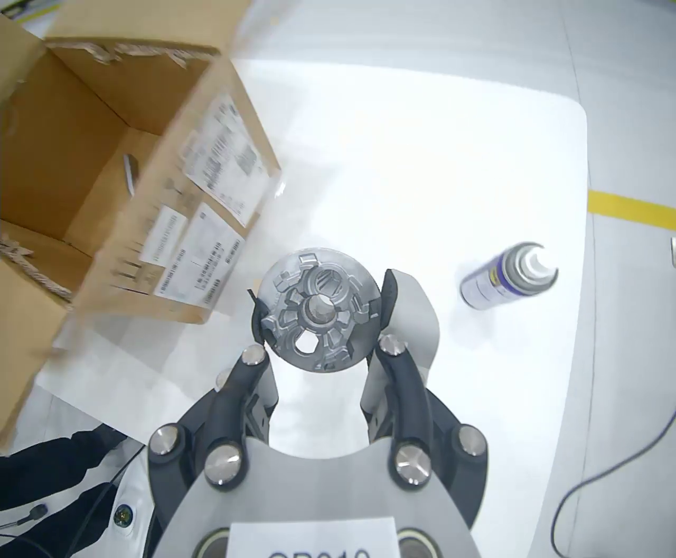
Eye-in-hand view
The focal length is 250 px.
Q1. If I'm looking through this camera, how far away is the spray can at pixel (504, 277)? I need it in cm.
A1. 20.2 cm

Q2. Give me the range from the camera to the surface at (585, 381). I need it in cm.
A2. 74.5 cm

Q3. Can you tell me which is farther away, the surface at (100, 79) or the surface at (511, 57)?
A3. the surface at (511, 57)

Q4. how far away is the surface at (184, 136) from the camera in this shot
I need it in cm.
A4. 19.4 cm

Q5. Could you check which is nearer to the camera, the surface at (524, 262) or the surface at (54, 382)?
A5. the surface at (524, 262)

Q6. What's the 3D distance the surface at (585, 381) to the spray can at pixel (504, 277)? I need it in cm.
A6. 92.2 cm

